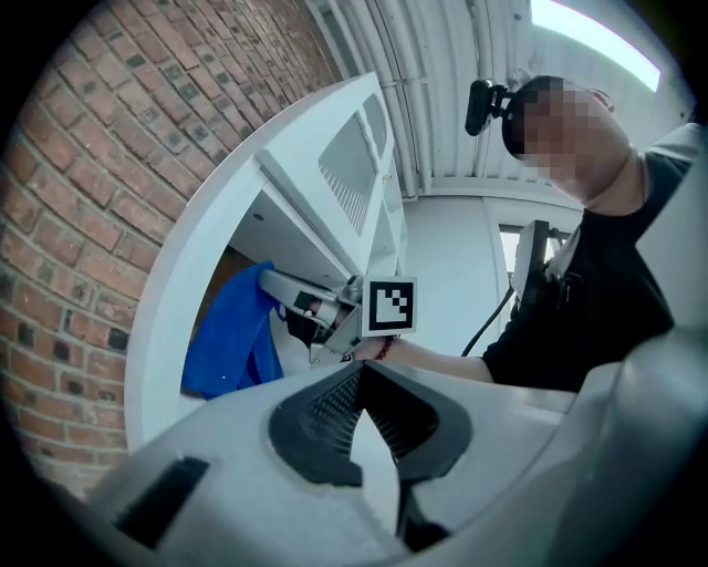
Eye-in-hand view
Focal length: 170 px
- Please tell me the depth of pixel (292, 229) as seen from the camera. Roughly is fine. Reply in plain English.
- From the viewpoint of this photo, pixel (292, 229) is 21 cm away.
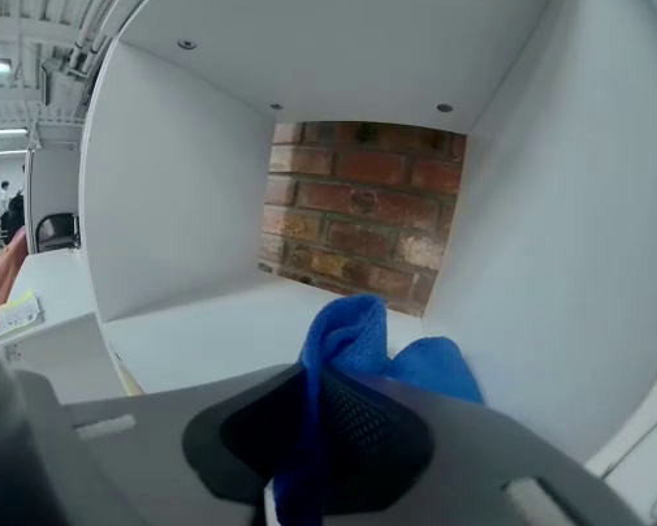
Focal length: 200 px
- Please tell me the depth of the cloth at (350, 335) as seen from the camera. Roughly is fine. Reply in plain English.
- From the viewpoint of this photo, the cloth at (350, 335) is 11 cm away.
